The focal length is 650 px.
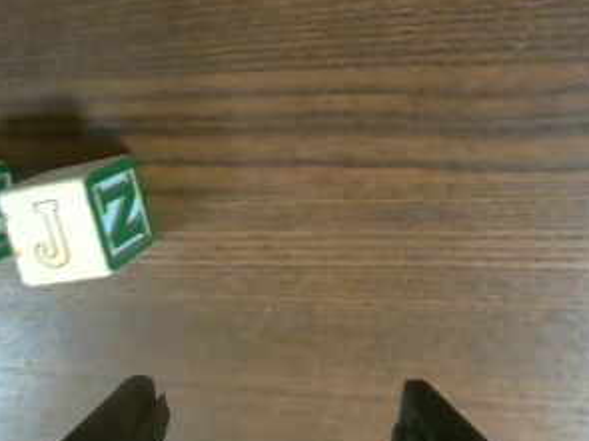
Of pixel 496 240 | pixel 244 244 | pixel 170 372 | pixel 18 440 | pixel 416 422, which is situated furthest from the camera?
pixel 18 440

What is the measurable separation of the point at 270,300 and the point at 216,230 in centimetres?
2.8

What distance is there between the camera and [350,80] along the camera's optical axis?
17.8 centimetres

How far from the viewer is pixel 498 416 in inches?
7.75

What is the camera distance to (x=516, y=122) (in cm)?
17.0

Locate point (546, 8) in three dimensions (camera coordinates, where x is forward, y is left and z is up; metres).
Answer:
(0.160, -0.063, 0.053)

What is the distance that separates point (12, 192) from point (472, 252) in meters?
0.130

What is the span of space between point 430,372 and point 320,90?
90 millimetres

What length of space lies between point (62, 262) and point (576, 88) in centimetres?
14.6

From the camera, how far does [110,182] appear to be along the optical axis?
18.6 centimetres

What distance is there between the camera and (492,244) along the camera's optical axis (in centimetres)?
18.2

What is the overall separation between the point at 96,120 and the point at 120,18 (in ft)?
0.108

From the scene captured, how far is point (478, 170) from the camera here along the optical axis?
0.176 m

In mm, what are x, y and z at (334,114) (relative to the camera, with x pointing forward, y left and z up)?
(182, -11, 30)

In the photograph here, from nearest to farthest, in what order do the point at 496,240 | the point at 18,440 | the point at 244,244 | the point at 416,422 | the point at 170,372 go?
the point at 416,422 → the point at 496,240 → the point at 244,244 → the point at 170,372 → the point at 18,440

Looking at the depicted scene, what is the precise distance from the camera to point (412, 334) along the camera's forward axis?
19.6 centimetres

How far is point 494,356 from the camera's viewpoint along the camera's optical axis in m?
0.192

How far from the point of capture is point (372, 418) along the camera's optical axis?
0.684 feet

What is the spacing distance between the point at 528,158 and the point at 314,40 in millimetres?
65

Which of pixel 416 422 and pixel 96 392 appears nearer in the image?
pixel 416 422

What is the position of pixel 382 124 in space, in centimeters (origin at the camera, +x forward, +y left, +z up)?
(17.9, -2.4, 2.7)

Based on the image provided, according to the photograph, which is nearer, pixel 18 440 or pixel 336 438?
pixel 336 438

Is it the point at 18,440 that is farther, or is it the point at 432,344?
the point at 18,440
